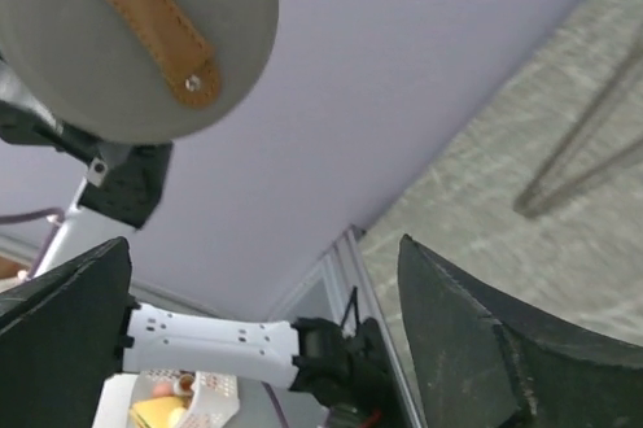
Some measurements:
aim check on the round grey lid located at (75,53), tolerance 40 mm
Return a boolean.
false
how far ahead of the gripper tips is the round grey lid along its axis
around 71 mm
